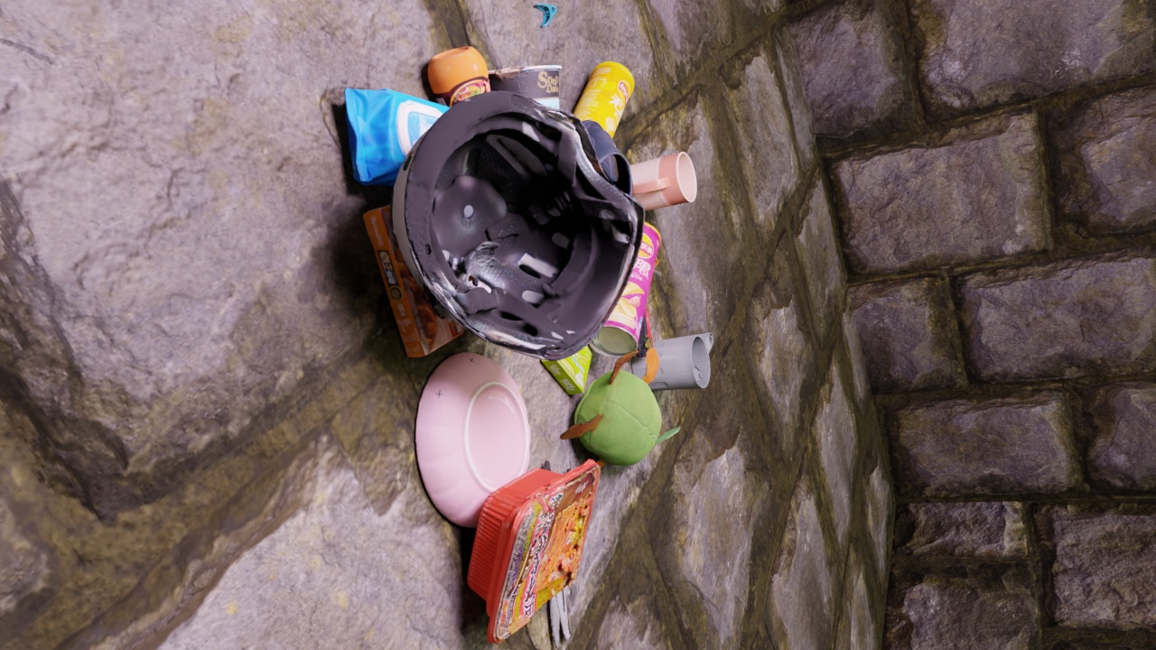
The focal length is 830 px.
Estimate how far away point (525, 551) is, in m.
0.859
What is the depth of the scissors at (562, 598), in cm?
104.3
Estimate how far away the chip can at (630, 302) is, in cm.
118.3
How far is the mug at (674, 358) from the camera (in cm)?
134.0
